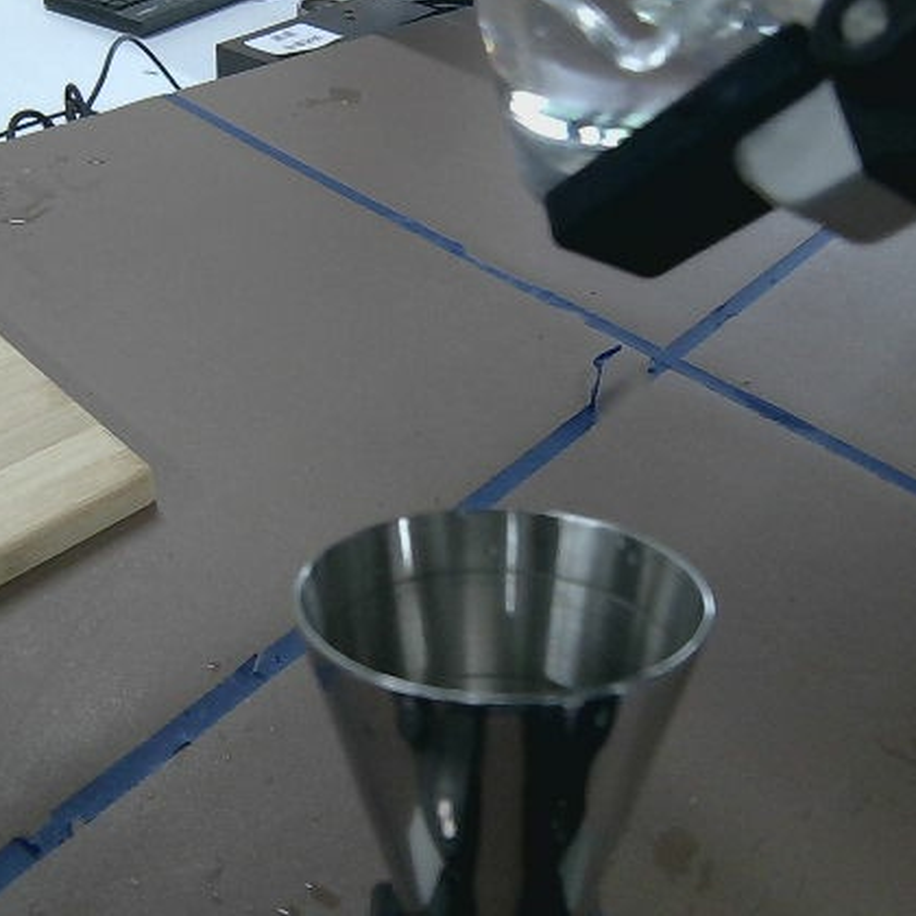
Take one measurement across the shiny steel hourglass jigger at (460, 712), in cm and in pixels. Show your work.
Physical span ≈ 3.8 cm
Edges: (330, 712), (672, 712)
Apparent span = 672 − 330 = 342 px
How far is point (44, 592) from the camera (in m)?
0.352
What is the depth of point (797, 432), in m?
0.459
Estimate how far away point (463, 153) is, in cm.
65.8
